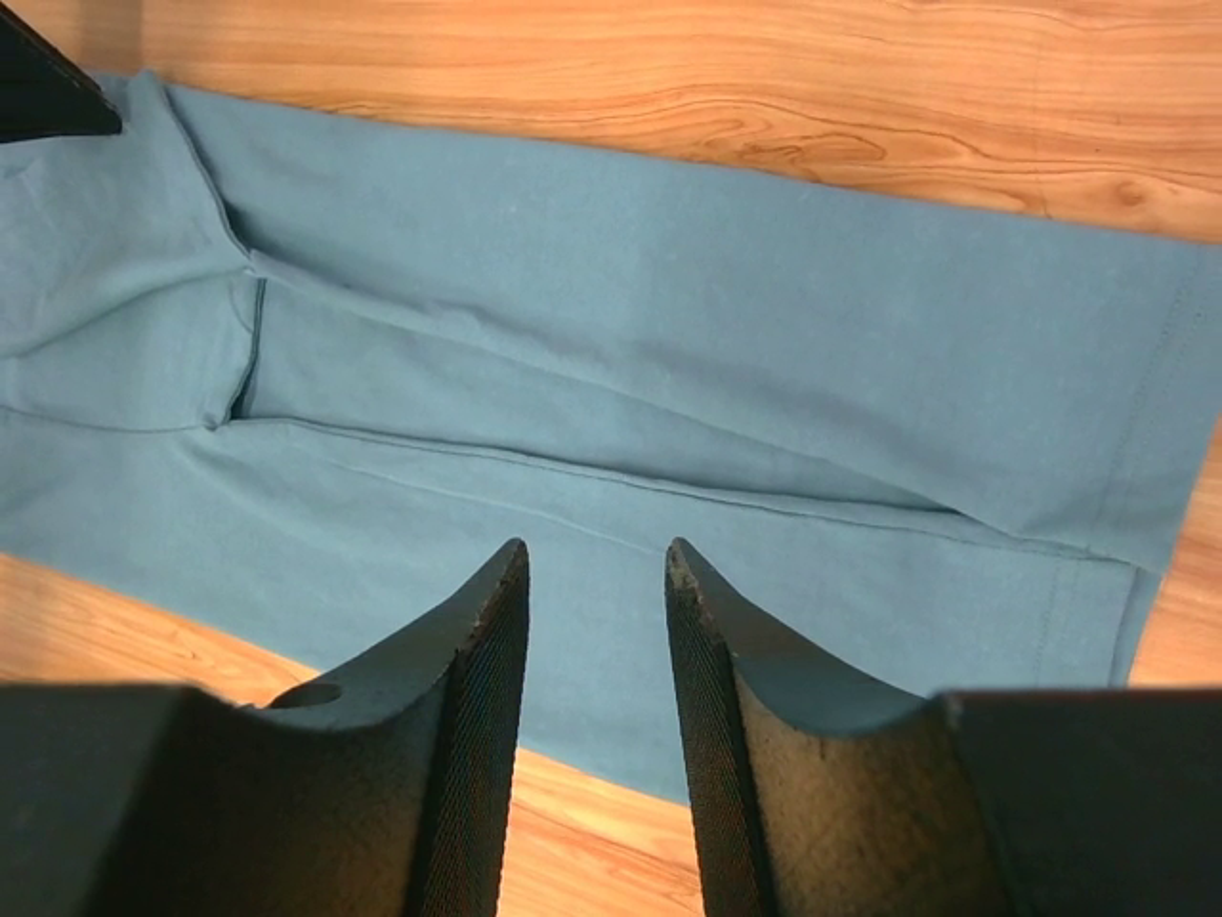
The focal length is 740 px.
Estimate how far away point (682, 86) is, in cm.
29.2
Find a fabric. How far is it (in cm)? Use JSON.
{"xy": [319, 354], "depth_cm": 36.3}
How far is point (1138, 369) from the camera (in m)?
0.246
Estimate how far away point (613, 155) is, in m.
0.301
